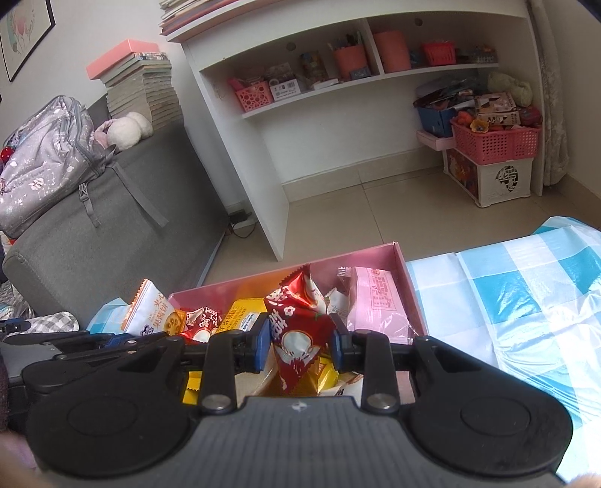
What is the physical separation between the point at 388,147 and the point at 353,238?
1.569ft

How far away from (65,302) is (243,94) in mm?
782

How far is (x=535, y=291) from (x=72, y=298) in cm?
69.3

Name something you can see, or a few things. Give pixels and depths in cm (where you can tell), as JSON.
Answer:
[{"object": "pink packet", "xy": [376, 296], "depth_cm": 18.5}, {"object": "red foil snack packet", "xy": [299, 319], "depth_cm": 12.8}, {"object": "backpack", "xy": [45, 161]}]

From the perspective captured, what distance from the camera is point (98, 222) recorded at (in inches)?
19.42

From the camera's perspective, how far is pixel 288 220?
1100mm

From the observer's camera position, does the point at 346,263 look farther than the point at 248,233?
No

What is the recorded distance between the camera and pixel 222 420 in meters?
0.050

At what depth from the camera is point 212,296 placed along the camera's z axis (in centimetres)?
28.9

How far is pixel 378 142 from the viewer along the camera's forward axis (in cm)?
105.0

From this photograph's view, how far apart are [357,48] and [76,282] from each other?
3.345 feet

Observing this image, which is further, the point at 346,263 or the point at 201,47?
the point at 201,47

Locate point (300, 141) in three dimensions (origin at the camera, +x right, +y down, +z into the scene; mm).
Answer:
(10, -458, 1060)

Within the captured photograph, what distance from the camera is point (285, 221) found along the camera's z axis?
107.4 cm

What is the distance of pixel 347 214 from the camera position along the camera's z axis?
998 millimetres

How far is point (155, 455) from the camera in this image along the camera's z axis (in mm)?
36

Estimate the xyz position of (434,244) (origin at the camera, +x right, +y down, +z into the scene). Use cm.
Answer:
(39.3, -3.1, 73.9)

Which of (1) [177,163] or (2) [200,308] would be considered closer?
(2) [200,308]
